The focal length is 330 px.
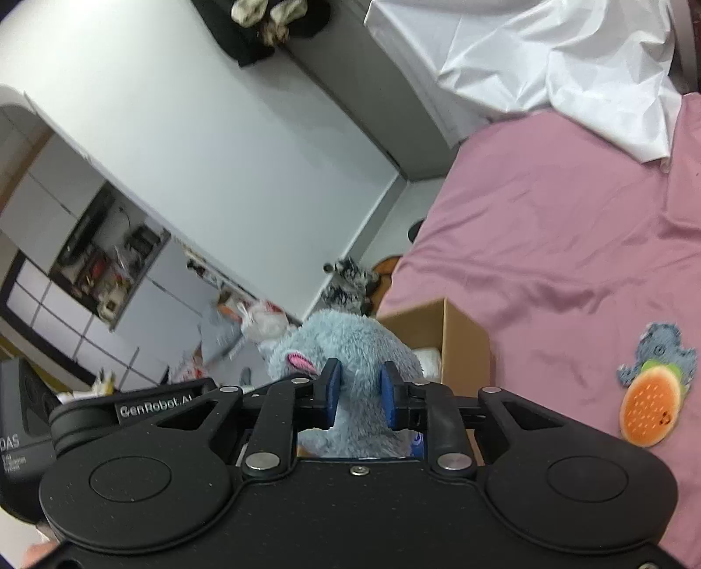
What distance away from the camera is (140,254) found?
6.666 ft

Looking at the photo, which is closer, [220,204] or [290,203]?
[220,204]

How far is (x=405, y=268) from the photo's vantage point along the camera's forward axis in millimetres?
470

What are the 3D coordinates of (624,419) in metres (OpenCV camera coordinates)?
(0.183, 0.091, 0.156)

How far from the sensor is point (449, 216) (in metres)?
0.460

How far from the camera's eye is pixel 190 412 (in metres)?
0.075

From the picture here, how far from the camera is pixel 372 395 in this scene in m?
0.132

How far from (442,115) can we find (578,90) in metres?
0.375

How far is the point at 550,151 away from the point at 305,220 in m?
1.100

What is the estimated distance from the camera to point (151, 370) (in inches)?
92.50

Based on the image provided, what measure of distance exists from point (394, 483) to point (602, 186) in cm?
39.4

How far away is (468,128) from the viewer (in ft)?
2.245

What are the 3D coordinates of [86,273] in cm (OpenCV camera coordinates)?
(-219.1, -11.9, 195.8)

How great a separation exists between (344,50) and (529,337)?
126.7 cm

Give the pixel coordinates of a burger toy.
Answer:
(653, 409)

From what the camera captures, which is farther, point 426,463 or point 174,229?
point 174,229

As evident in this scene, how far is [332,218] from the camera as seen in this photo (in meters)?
1.423
